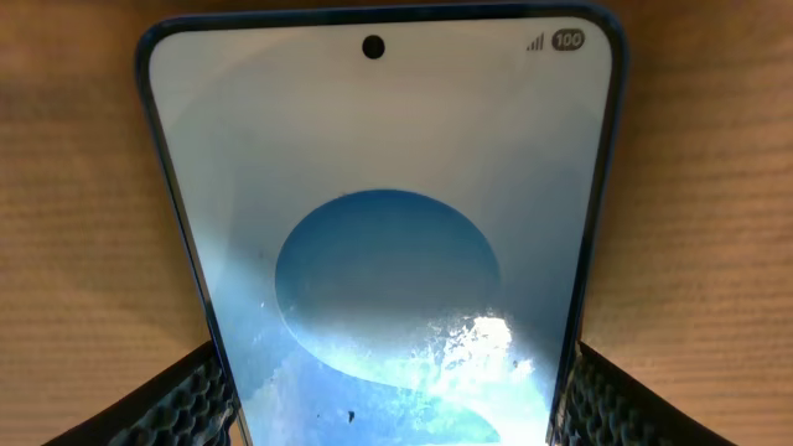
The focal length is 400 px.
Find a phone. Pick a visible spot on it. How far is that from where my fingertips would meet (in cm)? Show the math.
Where the fingertips would meet: at (395, 366), depth ≈ 9.5 cm
Phone: at (384, 136), depth ≈ 6.5 cm
Forward = object depth − fingertip depth = 6.5 − 9.5 = -3.0 cm
Right of the fingertips ≈ -0.1 cm
Down from the fingertips ≈ -4.8 cm
Distance = √(forward² + right² + down²) = √((-3.0)² + (-0.1)² + (-4.8)²) = 5.7 cm
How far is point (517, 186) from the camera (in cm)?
6.9
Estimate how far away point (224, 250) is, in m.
0.075
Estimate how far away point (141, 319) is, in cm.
9.3
